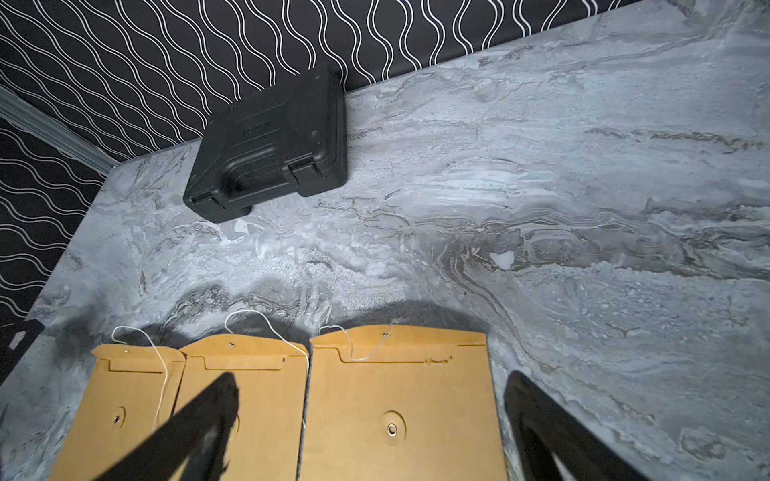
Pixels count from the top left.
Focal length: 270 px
* **the black tool case seen at <274, 146> left/right of gripper:** left
* **fingertip plane to the black tool case seen at <274, 146>:** 31.1 cm
